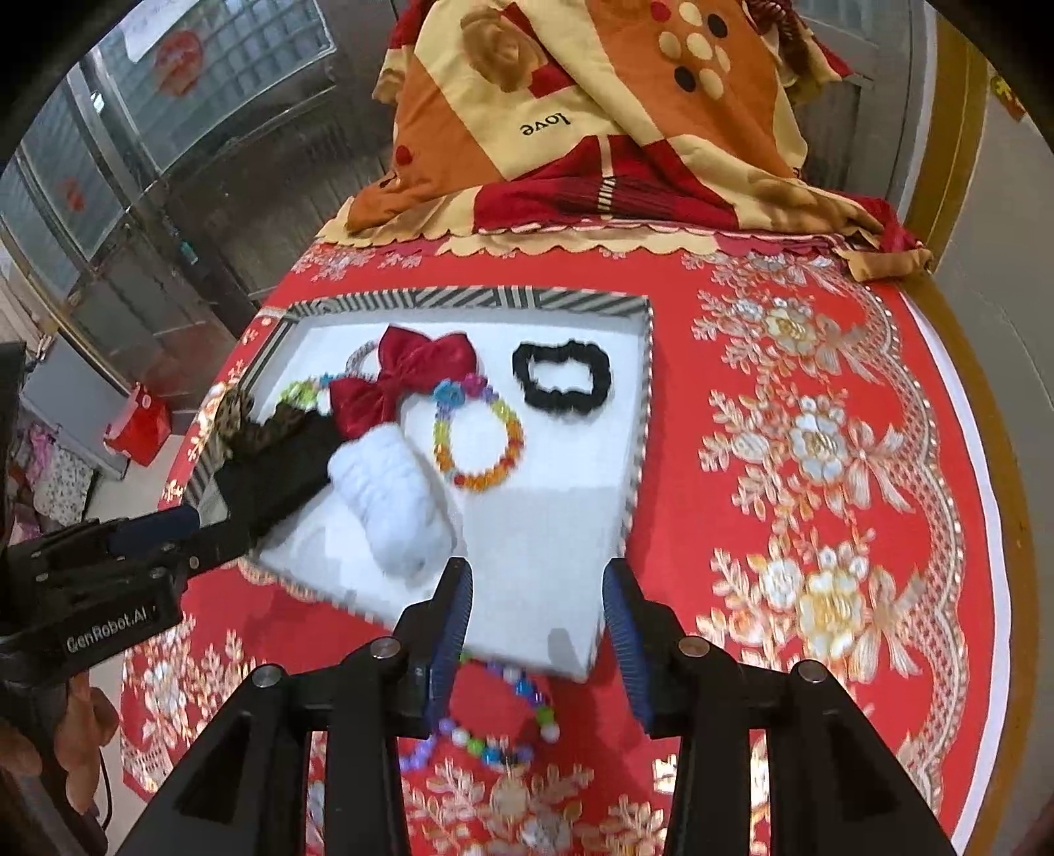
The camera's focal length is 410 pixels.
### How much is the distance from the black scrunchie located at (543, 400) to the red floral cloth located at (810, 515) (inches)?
About 7.0 in

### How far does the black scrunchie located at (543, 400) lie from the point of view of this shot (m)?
About 0.246 m

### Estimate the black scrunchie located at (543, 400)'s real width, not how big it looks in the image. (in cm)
About 5.8 cm

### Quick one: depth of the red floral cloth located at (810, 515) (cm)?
About 19.7 cm

